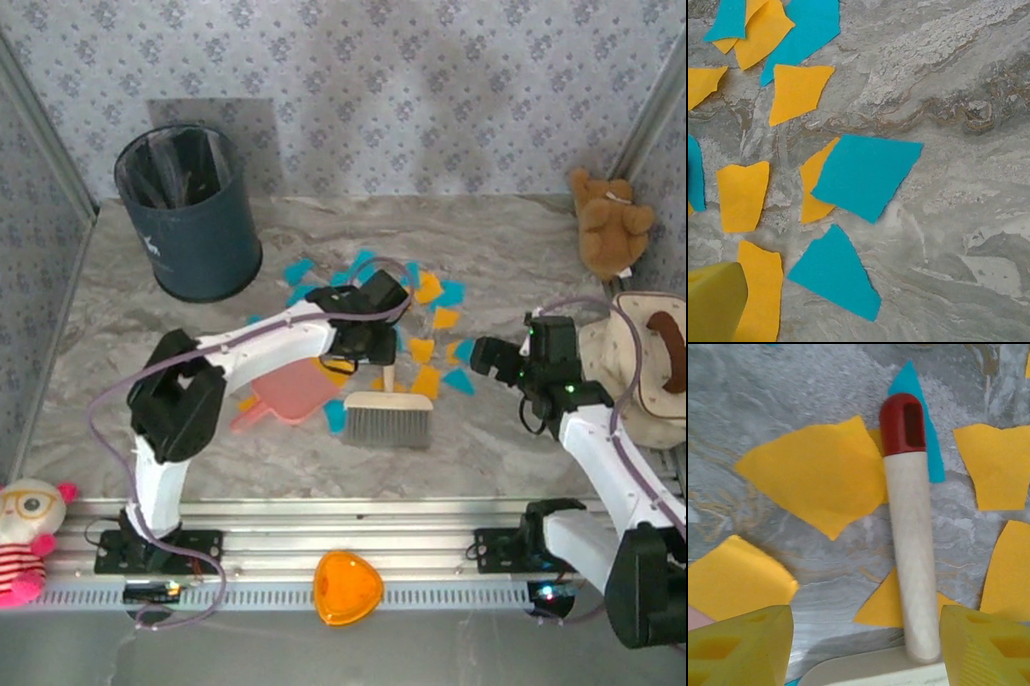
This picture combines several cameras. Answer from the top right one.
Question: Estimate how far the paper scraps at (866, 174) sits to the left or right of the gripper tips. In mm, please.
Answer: 20 millimeters to the left

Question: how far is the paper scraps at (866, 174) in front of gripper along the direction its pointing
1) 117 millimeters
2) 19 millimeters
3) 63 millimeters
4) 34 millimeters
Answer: 1

